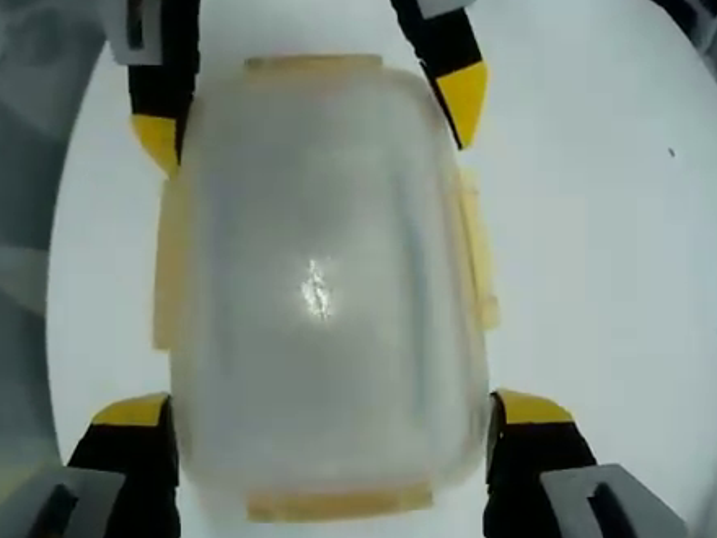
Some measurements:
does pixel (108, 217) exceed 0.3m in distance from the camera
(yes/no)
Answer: No
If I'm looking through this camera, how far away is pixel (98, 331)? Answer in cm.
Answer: 15.7cm
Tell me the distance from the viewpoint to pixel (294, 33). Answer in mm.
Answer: 218mm
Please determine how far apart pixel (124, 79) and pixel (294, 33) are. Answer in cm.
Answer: 14.2cm
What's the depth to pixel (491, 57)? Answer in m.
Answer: 0.238m
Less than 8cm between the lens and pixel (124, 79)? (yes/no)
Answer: No
